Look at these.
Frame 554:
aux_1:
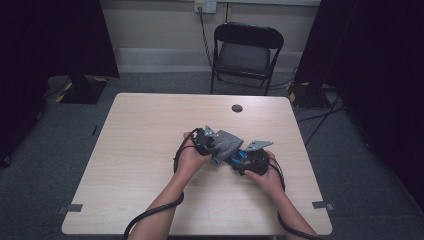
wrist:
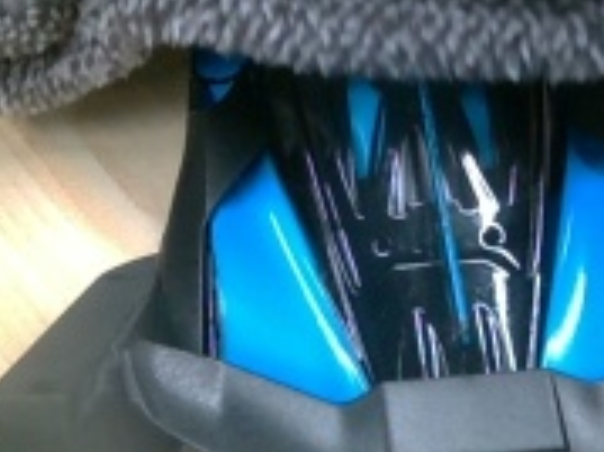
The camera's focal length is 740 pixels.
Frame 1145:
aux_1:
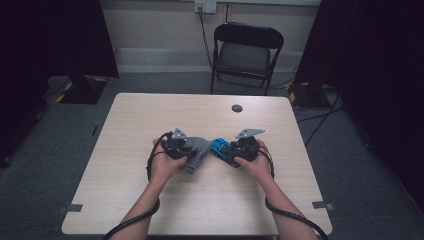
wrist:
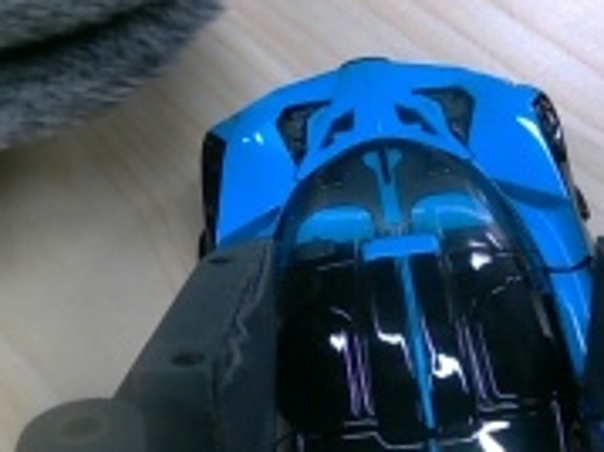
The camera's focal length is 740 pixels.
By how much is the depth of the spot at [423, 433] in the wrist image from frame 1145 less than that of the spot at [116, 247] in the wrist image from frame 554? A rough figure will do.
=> 0.04 metres
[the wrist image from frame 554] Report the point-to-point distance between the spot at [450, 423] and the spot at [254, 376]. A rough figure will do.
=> Approximately 0.02 metres
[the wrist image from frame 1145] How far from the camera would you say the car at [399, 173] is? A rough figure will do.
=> Approximately 0.12 metres
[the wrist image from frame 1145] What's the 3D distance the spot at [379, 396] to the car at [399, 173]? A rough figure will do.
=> Approximately 0.04 metres
